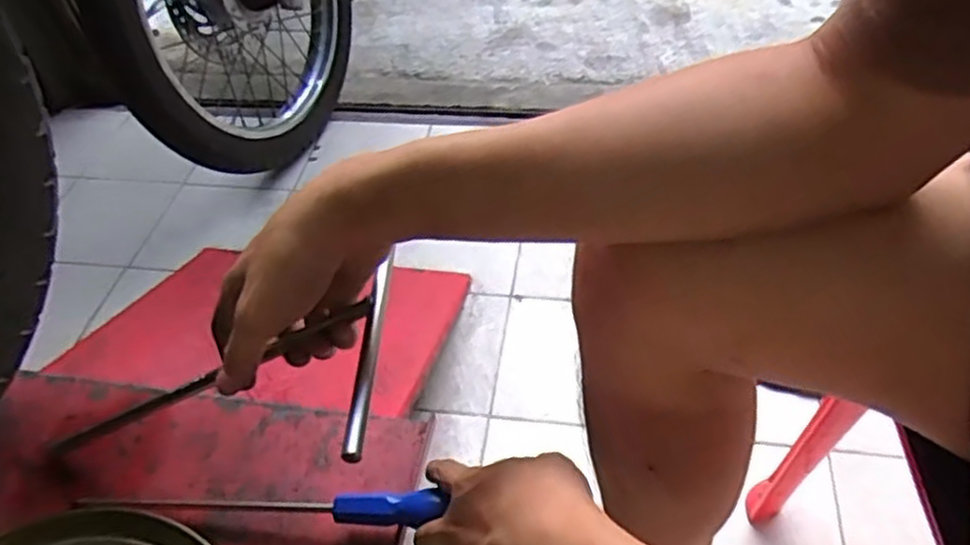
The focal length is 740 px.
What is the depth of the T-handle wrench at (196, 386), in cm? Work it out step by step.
Opposite edges: (49, 455), (394, 257)
True size across the view ≈ 24.1 cm
Apparent size = sqrt((394 - 49)^2 + (455 - 257)^2) = 398 px
Depth = focal length * true size / apparent size = 740 * 24.1 / 398 = 44.8 cm
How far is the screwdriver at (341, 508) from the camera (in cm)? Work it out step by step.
Opposite edges: (77, 506), (449, 496)
True size across the view ≈ 24.6 cm
Apparent size = sqrt((449 - 77)^2 + (506 - 496)^2) = 372 px
Depth = focal length * true size / apparent size = 740 * 24.6 / 372 = 48.9 cm
